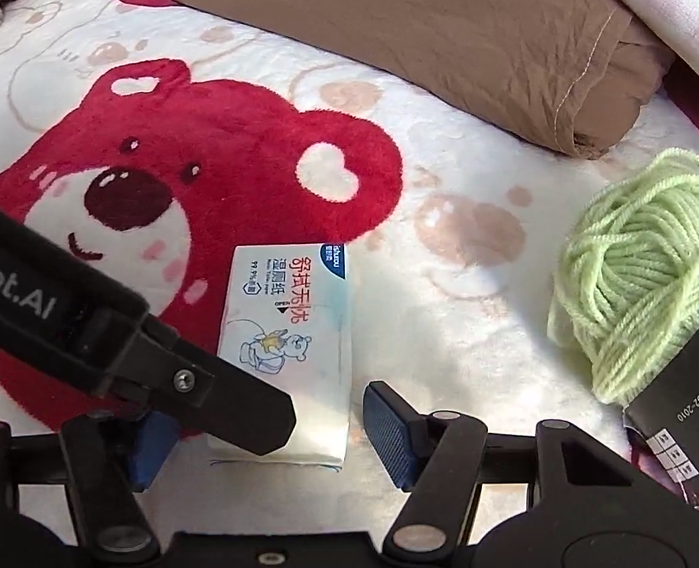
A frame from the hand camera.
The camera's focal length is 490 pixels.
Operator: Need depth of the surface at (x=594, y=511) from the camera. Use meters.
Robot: 0.062 m
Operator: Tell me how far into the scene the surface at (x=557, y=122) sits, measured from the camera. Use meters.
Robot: 0.211 m
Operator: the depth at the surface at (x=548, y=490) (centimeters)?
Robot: 7.0 cm
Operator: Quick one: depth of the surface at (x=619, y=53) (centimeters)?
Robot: 20.9 cm
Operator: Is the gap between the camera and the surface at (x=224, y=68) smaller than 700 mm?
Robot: yep
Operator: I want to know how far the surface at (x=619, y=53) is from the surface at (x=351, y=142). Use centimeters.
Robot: 15.0 cm
